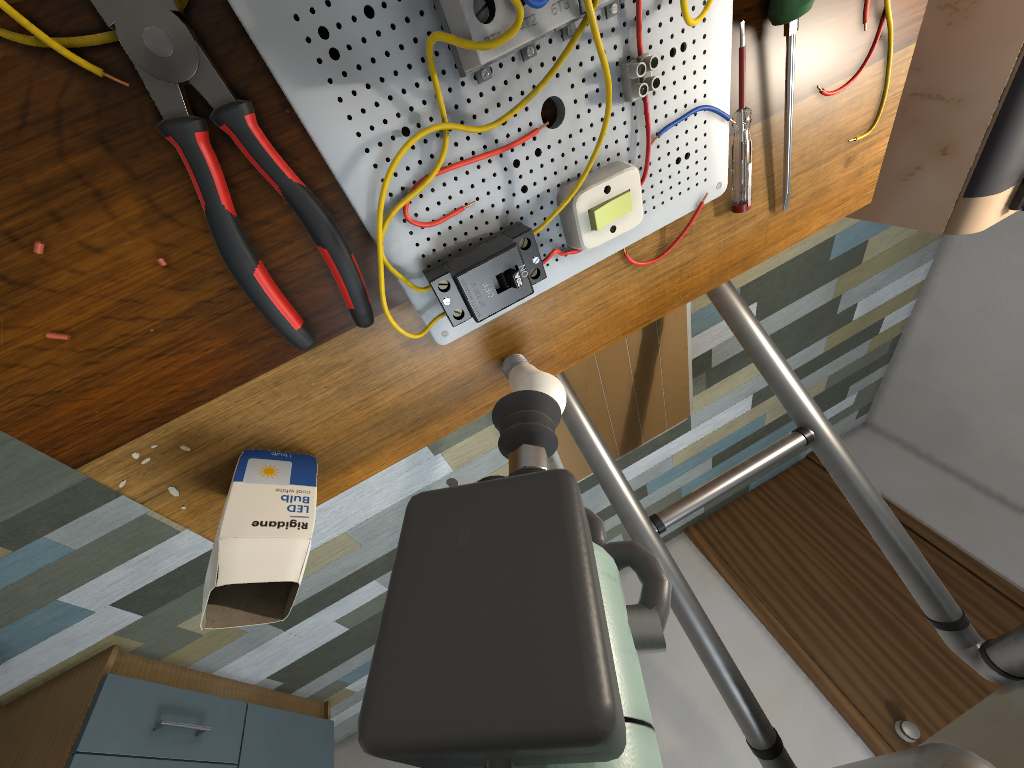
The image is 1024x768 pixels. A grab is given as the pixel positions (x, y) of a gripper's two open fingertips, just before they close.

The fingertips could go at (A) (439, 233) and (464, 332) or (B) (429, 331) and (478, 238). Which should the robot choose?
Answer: A

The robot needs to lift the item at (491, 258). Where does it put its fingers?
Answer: [[450, 225], [516, 313]]

